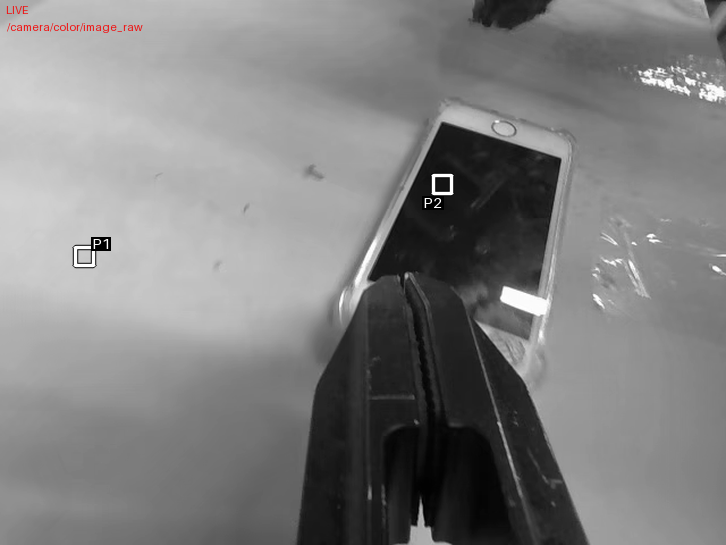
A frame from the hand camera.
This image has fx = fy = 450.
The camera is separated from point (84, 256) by 0.131 meters.
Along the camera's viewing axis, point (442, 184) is 0.163 meters out.
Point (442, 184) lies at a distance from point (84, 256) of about 0.119 meters.
